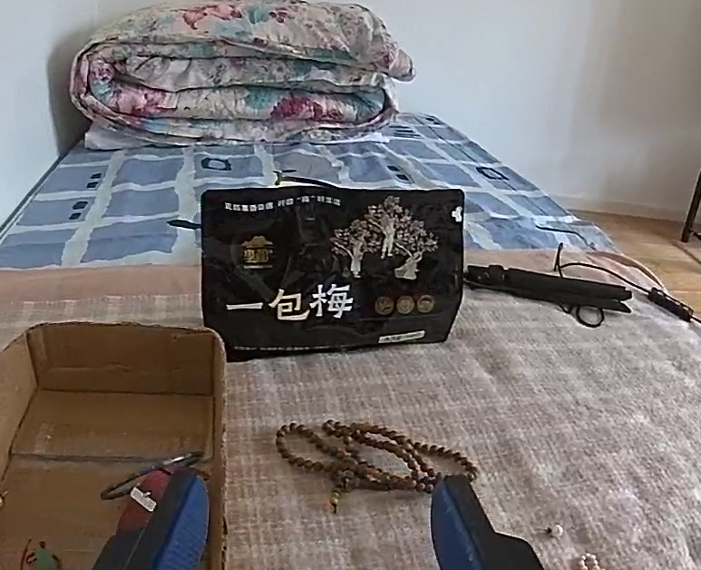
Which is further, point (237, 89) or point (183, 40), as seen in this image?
point (237, 89)

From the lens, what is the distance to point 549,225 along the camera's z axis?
936 millimetres

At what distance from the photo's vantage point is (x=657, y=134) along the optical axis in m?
1.969

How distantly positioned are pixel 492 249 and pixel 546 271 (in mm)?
83

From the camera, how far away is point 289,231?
0.468 metres

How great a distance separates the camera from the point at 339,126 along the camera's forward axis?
1.245 meters

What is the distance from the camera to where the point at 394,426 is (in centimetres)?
43.0

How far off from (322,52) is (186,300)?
76.8 cm

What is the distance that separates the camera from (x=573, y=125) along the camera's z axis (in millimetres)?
1891

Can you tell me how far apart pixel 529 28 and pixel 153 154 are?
131.1 cm

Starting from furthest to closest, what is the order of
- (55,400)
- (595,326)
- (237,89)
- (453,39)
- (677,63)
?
(677,63)
(453,39)
(237,89)
(595,326)
(55,400)

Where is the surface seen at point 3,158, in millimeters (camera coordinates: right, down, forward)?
(-561, -223, 774)

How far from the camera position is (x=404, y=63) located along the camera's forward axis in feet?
3.964

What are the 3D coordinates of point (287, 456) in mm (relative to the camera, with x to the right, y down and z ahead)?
(-45, 123, 385)

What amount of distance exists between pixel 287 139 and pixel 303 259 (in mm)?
813

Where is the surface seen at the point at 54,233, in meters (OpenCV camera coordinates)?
(-0.433, -0.085, 0.743)

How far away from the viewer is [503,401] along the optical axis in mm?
471

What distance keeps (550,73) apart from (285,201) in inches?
65.52

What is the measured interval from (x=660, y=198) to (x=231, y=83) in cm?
186.1

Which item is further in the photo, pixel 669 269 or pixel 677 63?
pixel 677 63

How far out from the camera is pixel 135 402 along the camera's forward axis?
414 millimetres

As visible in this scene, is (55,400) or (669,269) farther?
(669,269)

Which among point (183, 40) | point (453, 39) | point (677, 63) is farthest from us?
point (677, 63)
